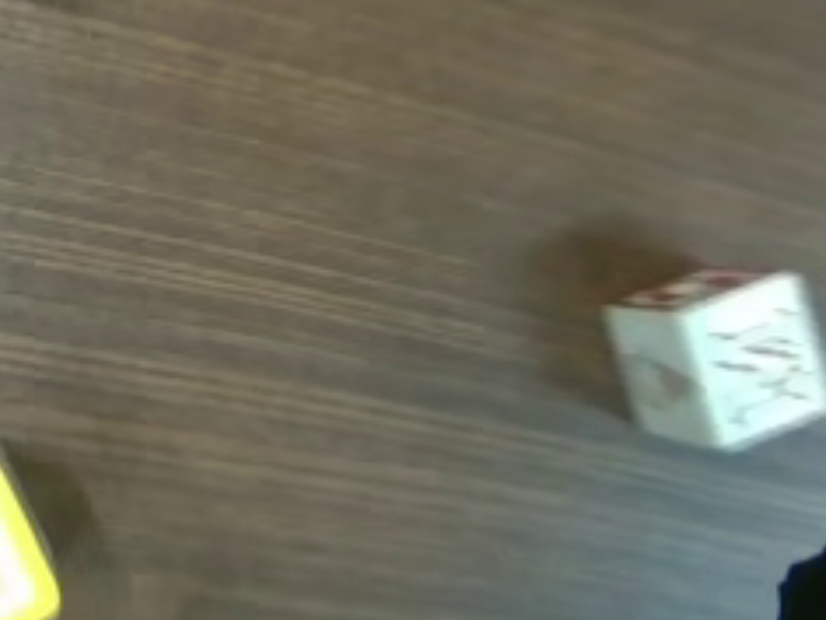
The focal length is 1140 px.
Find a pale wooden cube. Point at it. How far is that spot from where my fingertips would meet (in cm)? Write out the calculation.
Where the fingertips would meet: pixel (249, 601), depth: about 9.5 cm
Pale wooden cube: pixel (722, 355), depth: about 23.0 cm
Ahead = object depth - fingertip depth = 23.0 - 9.5 = 13.5 cm
Right of the fingertips: about 9.5 cm
Down from the fingertips: about -0.2 cm
Total distance = sqrt(ahead^2 + right^2 + down^2) = sqrt(13.5^2 + 9.5^2 + (-0.2)^2) = 16.5 cm
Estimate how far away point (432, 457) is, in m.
0.247
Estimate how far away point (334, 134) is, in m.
0.246
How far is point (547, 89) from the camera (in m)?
0.258
